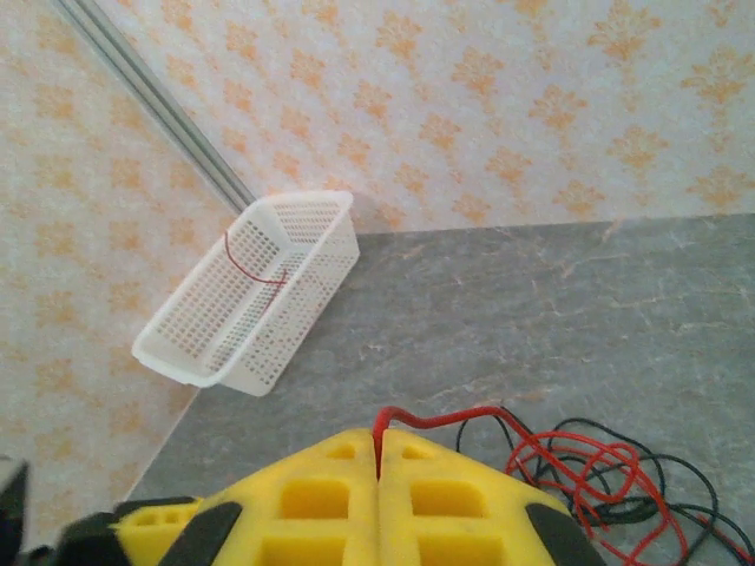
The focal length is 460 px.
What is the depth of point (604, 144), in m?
0.496
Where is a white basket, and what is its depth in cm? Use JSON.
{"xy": [231, 329], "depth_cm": 78.3}
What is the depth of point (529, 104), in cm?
49.7
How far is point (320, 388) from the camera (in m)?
0.601
